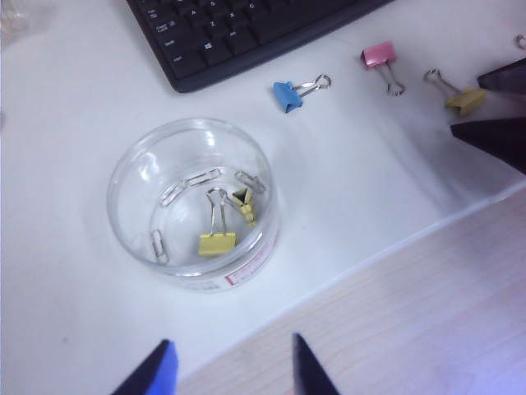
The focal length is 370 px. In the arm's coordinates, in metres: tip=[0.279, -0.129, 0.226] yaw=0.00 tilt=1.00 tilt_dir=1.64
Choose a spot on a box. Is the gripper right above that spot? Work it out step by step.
Box: at (195, 202)
Where the gripper would land: (287, 382)
Error right in the picture ≈ -0.066 m
Error up in the picture ≈ 0.120 m
Picture right, in the arm's axes = (cos(yaw), sin(yaw)) = (cos(0.00), sin(0.00)) = (1.000, 0.000)
Picture up, in the arm's axes = (-sin(yaw), cos(yaw)) = (0.000, 1.000)
Move = error right · picture right + error up · picture up = -0.066 · (1.000, 0.000) + 0.120 · (0.000, 1.000) = (-0.066, 0.120) m
Target = tip + move = (0.279, -0.129) + (-0.066, 0.120) = (0.213, -0.009) m
Distance to move = √((-0.066)² + 0.120²) = 0.137 m
Lined up (within 0.02 m)? 0.137 ≥ 0.02, so no
